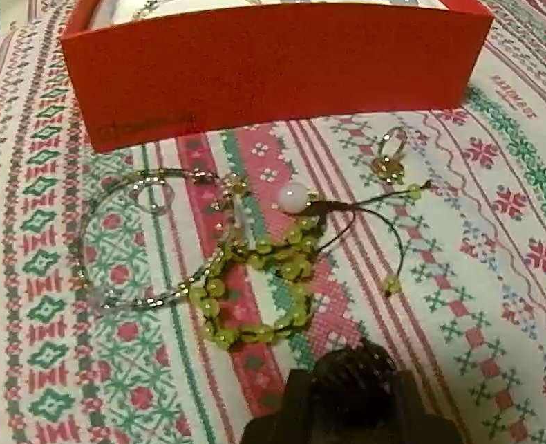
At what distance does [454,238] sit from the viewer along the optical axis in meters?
0.15

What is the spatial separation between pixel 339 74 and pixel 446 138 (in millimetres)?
58

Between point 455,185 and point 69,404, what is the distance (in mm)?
166

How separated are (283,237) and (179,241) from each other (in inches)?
1.44

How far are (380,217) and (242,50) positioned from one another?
83 millimetres

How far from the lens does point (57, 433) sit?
106 mm

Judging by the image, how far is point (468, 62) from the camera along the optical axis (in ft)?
0.58

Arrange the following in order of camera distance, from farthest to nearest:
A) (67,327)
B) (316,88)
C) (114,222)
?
(316,88) > (114,222) > (67,327)

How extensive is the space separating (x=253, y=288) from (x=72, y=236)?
7.3 centimetres

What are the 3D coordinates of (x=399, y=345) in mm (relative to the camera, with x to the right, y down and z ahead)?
(39, 38, 124)

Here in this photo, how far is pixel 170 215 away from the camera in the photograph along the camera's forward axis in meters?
0.15

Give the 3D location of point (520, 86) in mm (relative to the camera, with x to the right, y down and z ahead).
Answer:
(140, -86, 212)

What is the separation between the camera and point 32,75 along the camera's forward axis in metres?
0.22

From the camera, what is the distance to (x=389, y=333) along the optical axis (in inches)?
5.02

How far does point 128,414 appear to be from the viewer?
0.365 feet

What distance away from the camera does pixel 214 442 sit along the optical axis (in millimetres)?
107

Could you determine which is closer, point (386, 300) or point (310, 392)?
point (310, 392)

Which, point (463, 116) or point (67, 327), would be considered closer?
point (67, 327)

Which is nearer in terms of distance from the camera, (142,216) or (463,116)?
(142,216)

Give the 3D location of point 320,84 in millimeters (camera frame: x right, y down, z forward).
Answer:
(18, -59, 175)

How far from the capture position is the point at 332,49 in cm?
16.2

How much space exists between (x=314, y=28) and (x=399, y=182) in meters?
0.07

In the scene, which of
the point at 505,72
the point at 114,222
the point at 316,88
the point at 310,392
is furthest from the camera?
the point at 505,72
